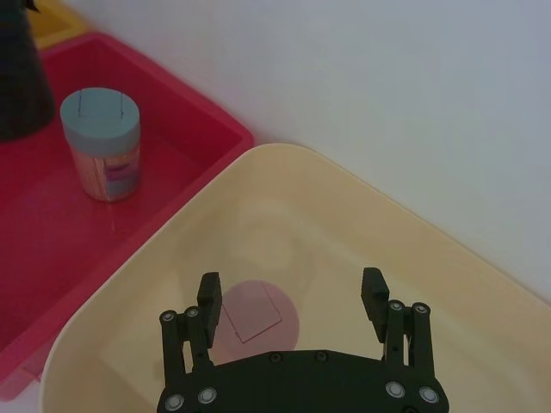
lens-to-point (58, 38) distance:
27 cm
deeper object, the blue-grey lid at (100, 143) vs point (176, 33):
point (176, 33)
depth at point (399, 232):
28 cm
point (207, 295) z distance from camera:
15 cm
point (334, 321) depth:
29 cm
